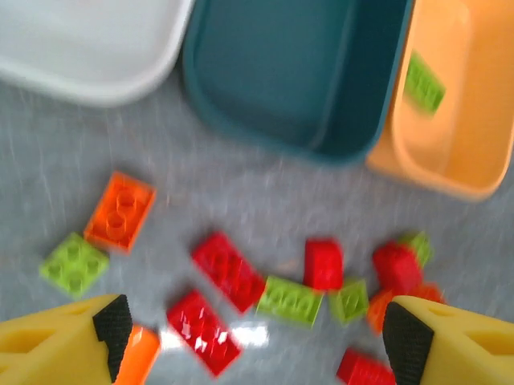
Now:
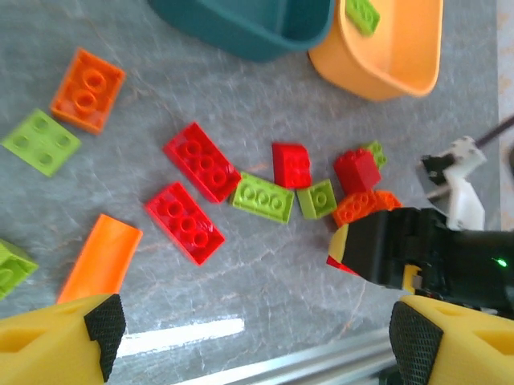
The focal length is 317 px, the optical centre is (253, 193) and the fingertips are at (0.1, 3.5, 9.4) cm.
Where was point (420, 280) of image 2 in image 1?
out of view
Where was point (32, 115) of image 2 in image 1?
[67, 243]
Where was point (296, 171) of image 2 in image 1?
[327, 272]
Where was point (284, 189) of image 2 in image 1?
[313, 290]
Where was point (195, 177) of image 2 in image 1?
[218, 286]
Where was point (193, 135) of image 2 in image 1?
[220, 245]
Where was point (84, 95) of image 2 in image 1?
[116, 217]
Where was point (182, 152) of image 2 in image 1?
[208, 261]
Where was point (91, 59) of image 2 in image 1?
[125, 181]
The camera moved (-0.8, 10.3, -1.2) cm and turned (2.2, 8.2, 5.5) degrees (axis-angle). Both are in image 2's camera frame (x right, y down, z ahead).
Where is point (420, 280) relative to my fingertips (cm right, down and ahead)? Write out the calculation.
In image 1: out of view, so can't triangulate
Depth by eye ~ 22.8 cm
Right of the camera ~ 12.2 cm
Down from the camera ~ 6.3 cm
From the fingertips = (right, down, depth) - fingertips = (12.2, 6.3, 22.8) - (0.1, 3.5, 9.4) = (12.1, 2.8, 13.4) cm
Would closing now pinch that exact spot? no
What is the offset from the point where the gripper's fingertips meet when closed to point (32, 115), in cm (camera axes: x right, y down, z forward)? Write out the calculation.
In image 1: (67, 243)
Lens distortion: small
Corrected for the turn = (67, 243) rotated by (-2.2, -8.2, -5.5) degrees = (5, 283)
Disparity in y = 283 - 115 = 168 px
Pixels from centre = 283 - 193 = 90 px
Depth = (focal length * move down - pixels from centre * move ahead) / disparity = (317 * 10.3 - 90 * (-1.2)) / 168 = (3265.1 - (-108)) / 168 = 3373.1 / 168 = 20.1 cm
Right of the camera ~ -14.2 cm
Down from the camera ~ -5.0 cm
From the fingertips = (right, down, depth) - fingertips = (-14.2, -5.0, 20.1) - (0.1, 3.5, 9.4) = (-14.3, -8.5, 10.7) cm
Would closing now pinch that exact spot? no
